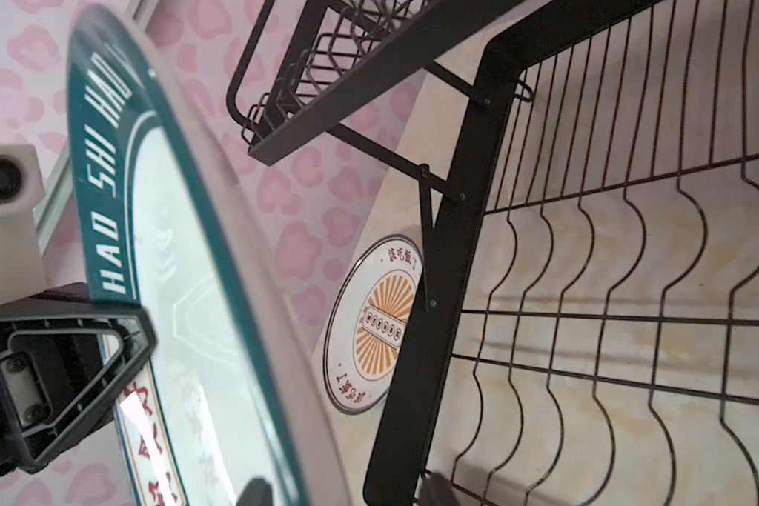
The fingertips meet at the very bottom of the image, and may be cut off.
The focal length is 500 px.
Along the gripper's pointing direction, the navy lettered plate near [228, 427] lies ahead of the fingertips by six centimetres.
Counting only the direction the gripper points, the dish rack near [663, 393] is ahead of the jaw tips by sixteen centimetres.
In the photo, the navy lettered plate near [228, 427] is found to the left of the gripper.
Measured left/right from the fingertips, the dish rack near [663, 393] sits nineteen centimetres to the right.
